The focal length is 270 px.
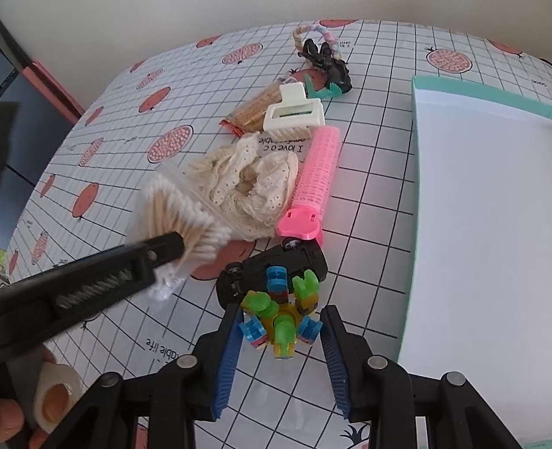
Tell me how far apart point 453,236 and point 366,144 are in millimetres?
107

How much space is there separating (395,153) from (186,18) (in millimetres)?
611

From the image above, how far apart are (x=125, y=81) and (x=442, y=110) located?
2.381ft

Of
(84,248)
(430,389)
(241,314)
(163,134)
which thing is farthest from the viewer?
(163,134)

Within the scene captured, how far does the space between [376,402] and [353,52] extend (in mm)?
373

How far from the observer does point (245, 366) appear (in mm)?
163

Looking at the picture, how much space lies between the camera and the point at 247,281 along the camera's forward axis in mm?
165

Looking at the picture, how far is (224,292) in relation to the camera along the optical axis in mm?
168

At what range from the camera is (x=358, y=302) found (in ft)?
0.531

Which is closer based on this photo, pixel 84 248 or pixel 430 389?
pixel 430 389

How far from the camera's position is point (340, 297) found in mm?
167

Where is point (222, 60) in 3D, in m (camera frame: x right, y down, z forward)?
(-0.092, -0.284, 0.394)

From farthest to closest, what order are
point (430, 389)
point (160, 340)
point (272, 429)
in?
point (160, 340), point (272, 429), point (430, 389)

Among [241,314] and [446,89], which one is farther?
[446,89]

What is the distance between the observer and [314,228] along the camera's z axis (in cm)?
16.4

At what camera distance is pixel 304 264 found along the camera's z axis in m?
0.158

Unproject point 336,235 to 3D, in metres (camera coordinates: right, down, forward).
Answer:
(0.043, 0.007, 0.188)

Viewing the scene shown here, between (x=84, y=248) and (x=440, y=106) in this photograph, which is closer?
(x=440, y=106)

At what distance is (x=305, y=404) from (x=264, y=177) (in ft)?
0.516

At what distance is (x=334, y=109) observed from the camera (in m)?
0.249

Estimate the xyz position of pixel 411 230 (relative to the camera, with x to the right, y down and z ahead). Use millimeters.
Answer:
(95, 3, 171)

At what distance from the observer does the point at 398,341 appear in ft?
0.463

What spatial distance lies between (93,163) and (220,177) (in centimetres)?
34.7
